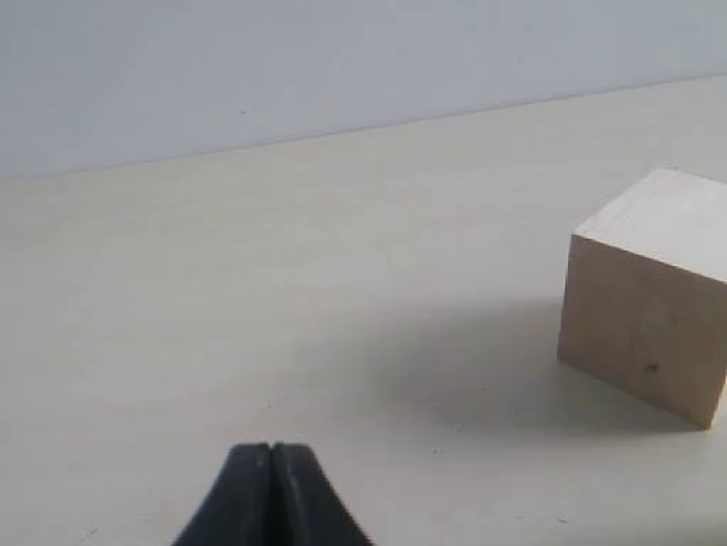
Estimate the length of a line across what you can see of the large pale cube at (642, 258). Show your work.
True size ≈ 11.0 cm
Endpoints: (642, 178), (642, 398)
Apparent size = 398 - 178 = 220 px
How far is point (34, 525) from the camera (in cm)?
33.6
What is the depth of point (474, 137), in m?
0.606
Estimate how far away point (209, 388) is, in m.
0.395
